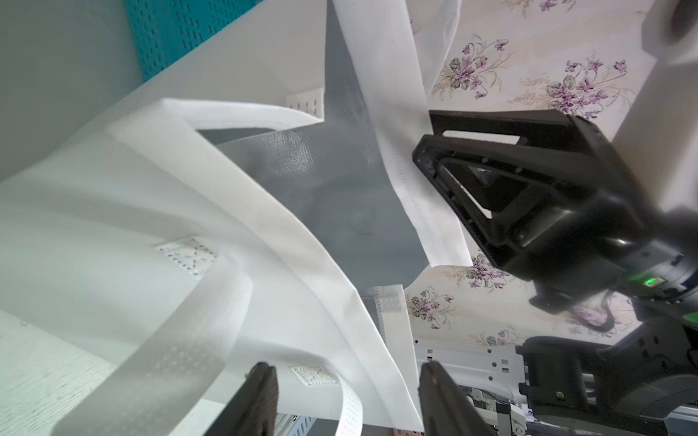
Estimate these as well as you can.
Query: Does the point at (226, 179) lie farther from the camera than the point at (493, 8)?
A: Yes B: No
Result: B: No
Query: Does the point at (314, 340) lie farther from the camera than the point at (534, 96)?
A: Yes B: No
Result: B: No
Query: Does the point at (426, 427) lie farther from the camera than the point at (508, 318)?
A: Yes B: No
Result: B: No
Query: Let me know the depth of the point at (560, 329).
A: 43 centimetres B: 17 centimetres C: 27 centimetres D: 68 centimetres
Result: D: 68 centimetres
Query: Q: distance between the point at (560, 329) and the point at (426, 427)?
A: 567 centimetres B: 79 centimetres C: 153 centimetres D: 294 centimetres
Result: B: 79 centimetres
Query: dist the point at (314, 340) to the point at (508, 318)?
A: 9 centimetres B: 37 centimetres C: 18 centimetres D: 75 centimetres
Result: D: 75 centimetres
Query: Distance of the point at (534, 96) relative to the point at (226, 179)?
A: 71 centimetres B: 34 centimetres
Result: A: 71 centimetres
